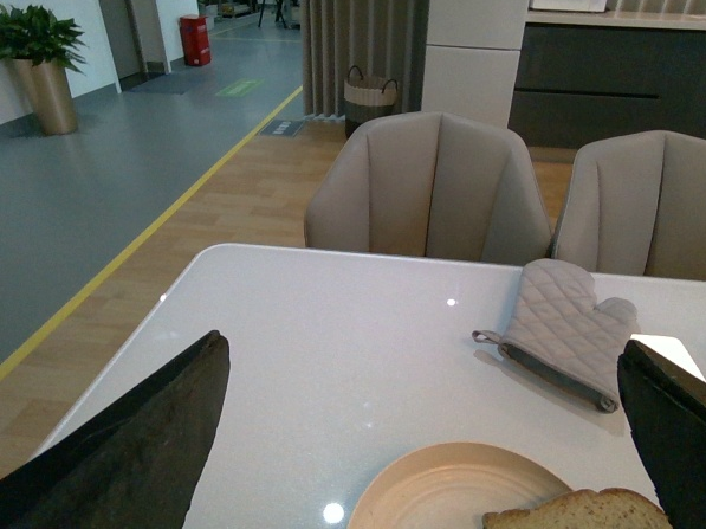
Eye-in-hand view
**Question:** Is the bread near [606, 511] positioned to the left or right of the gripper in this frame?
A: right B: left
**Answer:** A

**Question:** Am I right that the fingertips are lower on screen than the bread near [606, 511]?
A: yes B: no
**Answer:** B

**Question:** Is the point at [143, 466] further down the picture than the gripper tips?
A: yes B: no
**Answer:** A

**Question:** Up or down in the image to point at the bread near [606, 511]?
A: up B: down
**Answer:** B

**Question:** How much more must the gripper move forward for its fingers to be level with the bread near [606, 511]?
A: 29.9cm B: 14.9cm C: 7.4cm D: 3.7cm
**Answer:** B

